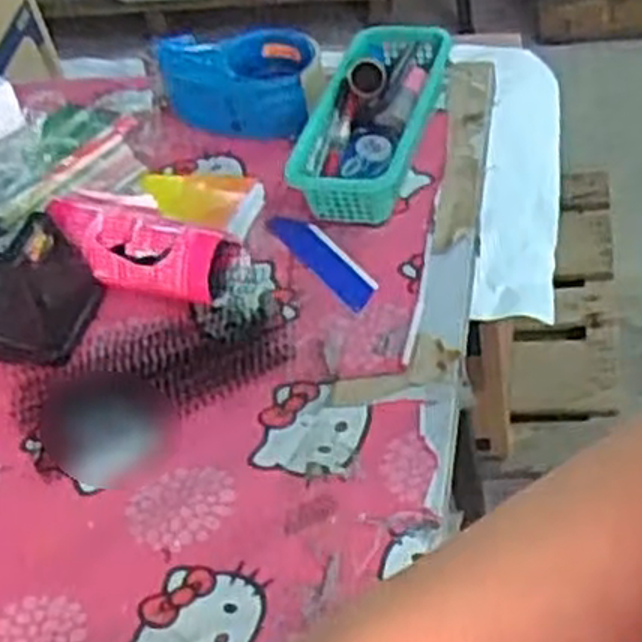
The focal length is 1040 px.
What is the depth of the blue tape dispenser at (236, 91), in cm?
91.9
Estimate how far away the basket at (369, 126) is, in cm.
87.9
